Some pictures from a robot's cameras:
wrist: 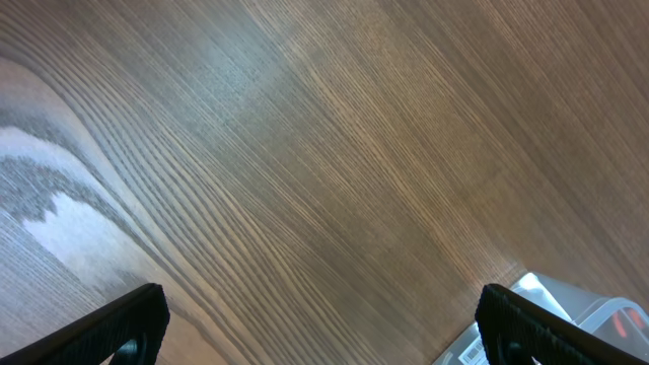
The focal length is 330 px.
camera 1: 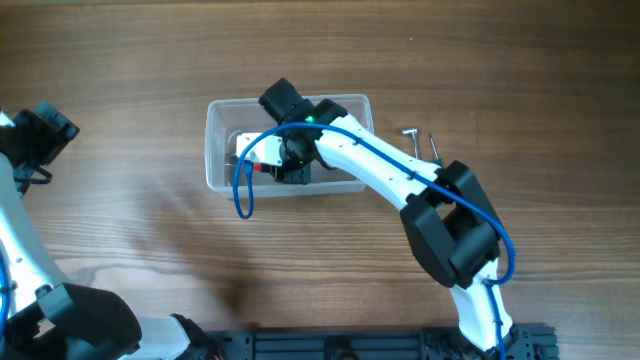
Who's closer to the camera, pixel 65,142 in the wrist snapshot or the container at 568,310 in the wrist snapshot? pixel 65,142 in the wrist snapshot
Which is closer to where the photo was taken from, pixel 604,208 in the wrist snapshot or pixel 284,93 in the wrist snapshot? pixel 284,93 in the wrist snapshot
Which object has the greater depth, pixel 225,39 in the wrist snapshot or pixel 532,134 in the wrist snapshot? pixel 532,134 in the wrist snapshot
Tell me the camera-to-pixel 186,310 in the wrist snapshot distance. 12.0 inches
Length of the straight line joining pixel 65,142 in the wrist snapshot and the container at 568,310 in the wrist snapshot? 20.6 inches
